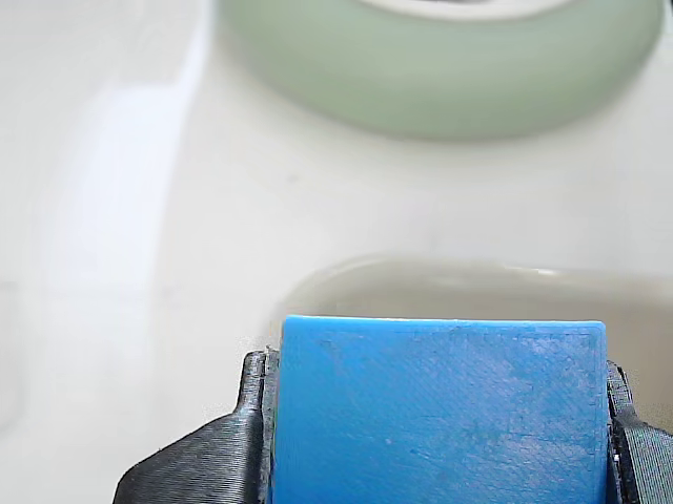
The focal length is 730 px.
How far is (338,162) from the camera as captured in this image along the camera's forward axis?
42.5cm

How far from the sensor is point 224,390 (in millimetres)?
354

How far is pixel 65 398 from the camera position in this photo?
35.1 centimetres

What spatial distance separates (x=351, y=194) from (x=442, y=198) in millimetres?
51

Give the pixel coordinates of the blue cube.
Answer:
(436, 410)

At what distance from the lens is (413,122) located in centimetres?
44.0

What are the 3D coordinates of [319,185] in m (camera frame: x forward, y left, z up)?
(0.417, 0.021, 0.040)

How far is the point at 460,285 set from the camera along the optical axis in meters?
0.381

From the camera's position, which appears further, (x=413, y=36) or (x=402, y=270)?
(x=413, y=36)

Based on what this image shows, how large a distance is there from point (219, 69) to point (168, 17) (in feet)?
0.262

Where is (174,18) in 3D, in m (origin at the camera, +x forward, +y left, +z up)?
(0.502, 0.137, 0.178)

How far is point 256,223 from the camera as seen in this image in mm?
405

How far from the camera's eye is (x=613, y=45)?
0.478 meters

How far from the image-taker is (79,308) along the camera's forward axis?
379mm

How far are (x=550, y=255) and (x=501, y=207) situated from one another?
0.041 m

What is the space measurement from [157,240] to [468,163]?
18.6 centimetres

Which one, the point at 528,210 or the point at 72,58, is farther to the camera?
the point at 72,58
